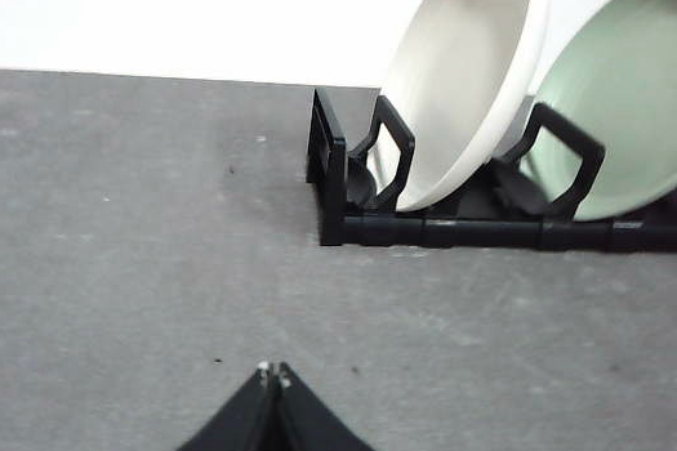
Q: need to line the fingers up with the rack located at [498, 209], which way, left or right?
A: right
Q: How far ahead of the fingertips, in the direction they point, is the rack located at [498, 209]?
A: approx. 342 millimeters
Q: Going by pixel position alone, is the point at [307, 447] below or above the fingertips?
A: below
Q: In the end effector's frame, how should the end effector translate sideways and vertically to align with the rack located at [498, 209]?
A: 180 millimeters right and 51 millimeters down
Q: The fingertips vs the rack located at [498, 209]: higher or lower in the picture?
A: lower
